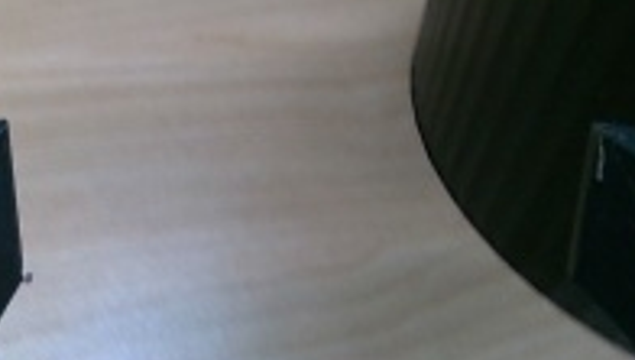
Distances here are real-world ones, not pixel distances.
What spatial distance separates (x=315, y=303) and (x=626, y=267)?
0.356 ft

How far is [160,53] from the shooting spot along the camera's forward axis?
236 mm

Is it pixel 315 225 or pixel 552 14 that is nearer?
pixel 552 14

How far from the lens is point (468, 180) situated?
0.207 meters

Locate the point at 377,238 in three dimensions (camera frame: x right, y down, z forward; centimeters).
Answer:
(1.6, 1.6, 20.4)

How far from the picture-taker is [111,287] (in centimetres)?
18.2

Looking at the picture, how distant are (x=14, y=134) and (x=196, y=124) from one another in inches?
2.21

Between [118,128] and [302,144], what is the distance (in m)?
0.058

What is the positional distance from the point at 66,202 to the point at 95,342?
44 millimetres

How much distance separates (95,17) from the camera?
24.3cm

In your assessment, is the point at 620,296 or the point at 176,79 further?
the point at 176,79

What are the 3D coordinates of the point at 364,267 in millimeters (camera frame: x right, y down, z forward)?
(12, 24, 198)

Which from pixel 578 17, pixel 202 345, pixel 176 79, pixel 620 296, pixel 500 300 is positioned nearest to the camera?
pixel 620 296

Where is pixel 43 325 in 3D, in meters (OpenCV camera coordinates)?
(-0.069, 0.037, 0.173)

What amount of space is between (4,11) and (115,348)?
13.6 centimetres

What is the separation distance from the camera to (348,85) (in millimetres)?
240

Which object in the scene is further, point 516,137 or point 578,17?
point 516,137

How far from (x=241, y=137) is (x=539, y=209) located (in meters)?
0.088

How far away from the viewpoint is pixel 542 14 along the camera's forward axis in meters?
0.161

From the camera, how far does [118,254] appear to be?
188 mm

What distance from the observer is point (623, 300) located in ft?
0.296

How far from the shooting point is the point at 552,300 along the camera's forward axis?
200 millimetres

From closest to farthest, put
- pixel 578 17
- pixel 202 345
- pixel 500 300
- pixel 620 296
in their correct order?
1. pixel 620 296
2. pixel 578 17
3. pixel 202 345
4. pixel 500 300
